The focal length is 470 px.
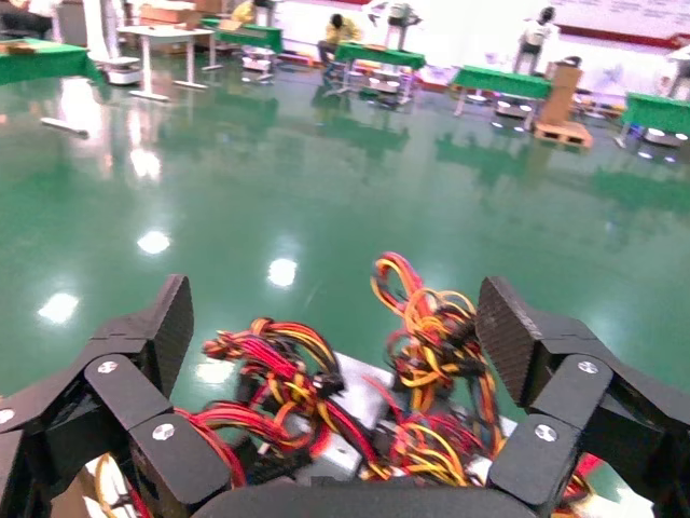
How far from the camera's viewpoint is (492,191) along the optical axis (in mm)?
3784

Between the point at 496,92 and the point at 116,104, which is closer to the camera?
the point at 116,104

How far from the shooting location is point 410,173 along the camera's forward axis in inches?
152.71

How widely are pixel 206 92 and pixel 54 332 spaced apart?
13.601ft

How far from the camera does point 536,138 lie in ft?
17.799

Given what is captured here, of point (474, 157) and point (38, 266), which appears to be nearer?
point (38, 266)

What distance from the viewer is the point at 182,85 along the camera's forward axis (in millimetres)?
5344

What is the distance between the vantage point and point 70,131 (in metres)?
3.573

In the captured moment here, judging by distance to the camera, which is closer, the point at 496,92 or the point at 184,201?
the point at 184,201

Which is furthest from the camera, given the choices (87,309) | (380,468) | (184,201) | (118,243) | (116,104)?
(116,104)

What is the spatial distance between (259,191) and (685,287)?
2597 millimetres

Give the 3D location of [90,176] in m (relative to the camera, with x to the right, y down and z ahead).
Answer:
(-1.677, -0.543, 2.950)

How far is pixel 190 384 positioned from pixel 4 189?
1.987 meters

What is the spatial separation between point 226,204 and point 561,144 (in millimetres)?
4057

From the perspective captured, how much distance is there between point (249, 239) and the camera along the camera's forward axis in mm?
2583

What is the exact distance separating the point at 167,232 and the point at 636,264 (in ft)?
9.160

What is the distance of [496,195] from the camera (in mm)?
3705

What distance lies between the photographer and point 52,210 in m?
2.506

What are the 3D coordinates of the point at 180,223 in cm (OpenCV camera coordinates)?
(-93.8, -19.9, 260.5)

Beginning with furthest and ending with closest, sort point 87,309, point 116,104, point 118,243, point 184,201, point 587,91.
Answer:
1. point 587,91
2. point 116,104
3. point 184,201
4. point 118,243
5. point 87,309

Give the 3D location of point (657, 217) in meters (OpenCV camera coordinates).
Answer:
(2.338, -0.312, 3.736)

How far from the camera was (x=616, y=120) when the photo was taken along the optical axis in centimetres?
671.9

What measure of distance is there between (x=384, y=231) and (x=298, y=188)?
74.2 cm
